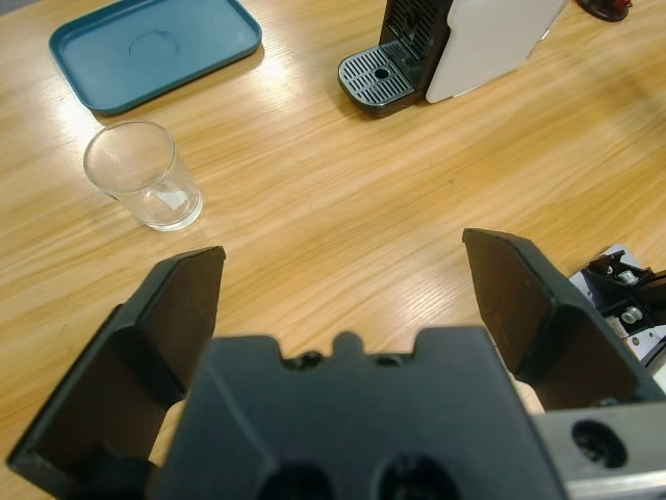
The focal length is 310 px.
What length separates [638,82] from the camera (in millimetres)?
468

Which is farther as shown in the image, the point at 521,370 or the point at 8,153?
the point at 8,153

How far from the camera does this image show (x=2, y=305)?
0.29 metres

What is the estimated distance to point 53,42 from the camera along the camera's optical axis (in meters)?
0.37

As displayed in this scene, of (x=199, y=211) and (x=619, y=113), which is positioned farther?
(x=619, y=113)

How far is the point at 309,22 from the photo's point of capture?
0.43m

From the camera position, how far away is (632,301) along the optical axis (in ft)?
1.00

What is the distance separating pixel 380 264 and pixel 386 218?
0.186 feet

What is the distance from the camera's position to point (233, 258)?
1.066 ft

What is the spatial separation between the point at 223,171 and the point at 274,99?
0.391 feet

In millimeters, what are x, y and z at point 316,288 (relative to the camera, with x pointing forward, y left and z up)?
(324, 24, -19)

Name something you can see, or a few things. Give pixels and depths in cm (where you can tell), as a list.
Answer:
- glass (144, 175)
- desk (344, 177): 36.6 cm

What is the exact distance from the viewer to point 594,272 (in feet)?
1.11

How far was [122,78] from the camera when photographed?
37.3 cm

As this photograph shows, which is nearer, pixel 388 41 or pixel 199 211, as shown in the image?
pixel 199 211

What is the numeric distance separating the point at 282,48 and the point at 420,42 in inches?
7.41

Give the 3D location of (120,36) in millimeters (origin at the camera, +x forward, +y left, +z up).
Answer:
(392, 286, 303)

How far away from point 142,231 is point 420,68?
14.24 inches
